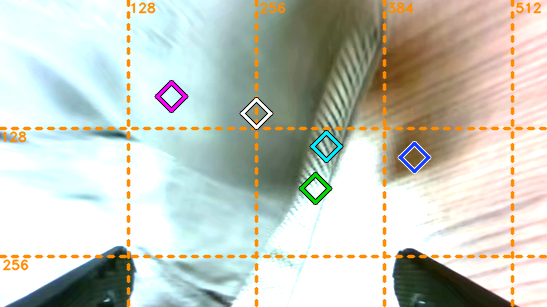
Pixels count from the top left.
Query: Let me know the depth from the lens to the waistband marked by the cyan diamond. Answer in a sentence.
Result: Seen from the camera, the waistband marked by the cyan diamond lies at a depth of 11.2 cm.
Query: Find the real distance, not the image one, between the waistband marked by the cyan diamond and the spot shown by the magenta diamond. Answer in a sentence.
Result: The 3D distance between the waistband marked by the cyan diamond and the spot shown by the magenta diamond comes to 6.2 cm.
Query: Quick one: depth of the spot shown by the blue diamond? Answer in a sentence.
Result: The spot shown by the blue diamond sits 10.8 cm from the camera.
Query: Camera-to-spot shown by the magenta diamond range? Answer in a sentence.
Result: Measured from the camera, the spot shown by the magenta diamond is 11.4 cm away.
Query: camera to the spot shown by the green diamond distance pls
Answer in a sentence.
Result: The z-distance from the camera to the spot shown by the green diamond is 12.0 cm.
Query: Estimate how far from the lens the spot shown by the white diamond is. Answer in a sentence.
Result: The depth of the spot shown by the white diamond is 11.1 cm.
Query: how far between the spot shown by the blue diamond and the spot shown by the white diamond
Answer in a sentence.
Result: The vector from the spot shown by the blue diamond to the spot shown by the white diamond has a length of 5.9 cm.
